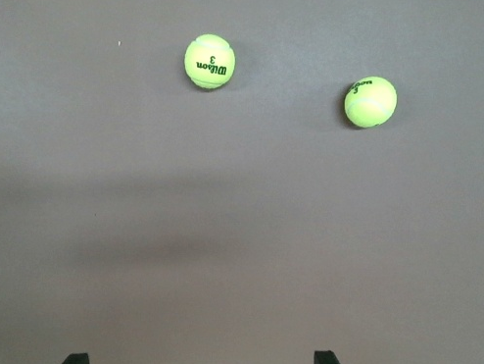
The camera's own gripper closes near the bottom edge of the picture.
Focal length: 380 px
The remaining forward travel before the fingers are even with the tennis ball near [209, 59] is 35.5 cm.
